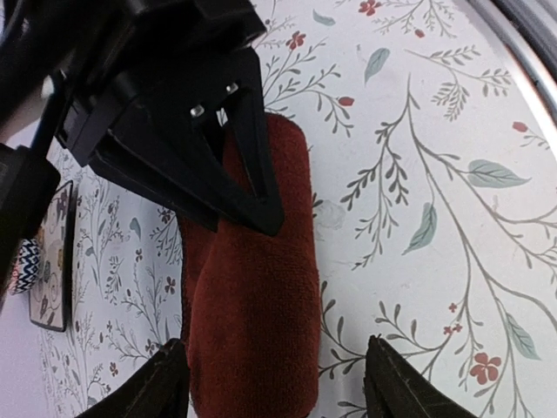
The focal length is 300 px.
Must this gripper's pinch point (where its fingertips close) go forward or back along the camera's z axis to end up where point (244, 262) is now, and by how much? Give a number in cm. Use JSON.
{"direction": "forward", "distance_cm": 1.8}

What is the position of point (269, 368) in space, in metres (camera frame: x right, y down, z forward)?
(-0.003, 0.061, 0.099)

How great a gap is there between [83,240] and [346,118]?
1.112ft

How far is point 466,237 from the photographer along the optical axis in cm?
12.1

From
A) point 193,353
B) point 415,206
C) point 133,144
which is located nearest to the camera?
point 133,144

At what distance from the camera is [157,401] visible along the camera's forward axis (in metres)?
0.067

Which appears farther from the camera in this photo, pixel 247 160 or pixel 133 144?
pixel 247 160

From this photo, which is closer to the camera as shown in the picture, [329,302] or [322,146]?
[329,302]

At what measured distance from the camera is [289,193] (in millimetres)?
132

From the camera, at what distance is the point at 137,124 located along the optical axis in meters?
0.080

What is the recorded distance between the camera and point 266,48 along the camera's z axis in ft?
0.729

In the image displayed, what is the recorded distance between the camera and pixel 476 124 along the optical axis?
0.420ft

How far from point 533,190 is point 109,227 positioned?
358 millimetres

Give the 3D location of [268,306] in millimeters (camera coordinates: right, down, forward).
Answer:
(-3, 38, 106)

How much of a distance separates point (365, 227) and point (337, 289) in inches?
1.41

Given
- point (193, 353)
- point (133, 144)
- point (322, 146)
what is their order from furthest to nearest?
point (322, 146) > point (193, 353) > point (133, 144)

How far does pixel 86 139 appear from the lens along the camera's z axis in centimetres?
9.7

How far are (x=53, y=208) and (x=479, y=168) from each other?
1.755 ft

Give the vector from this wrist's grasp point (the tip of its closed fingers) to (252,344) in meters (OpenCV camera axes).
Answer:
(-0.009, 0.000, 0.008)

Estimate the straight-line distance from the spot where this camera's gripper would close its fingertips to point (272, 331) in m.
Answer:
0.011

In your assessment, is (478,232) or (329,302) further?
(329,302)

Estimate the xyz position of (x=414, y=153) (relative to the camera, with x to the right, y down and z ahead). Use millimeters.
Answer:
(73, -27, 144)

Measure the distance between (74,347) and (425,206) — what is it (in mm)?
418

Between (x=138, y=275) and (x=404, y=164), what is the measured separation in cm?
22.9

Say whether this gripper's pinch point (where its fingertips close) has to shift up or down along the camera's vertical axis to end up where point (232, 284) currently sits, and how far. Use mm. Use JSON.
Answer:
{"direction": "up", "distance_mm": 21}

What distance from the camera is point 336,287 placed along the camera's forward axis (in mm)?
150

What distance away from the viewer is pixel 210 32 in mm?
87
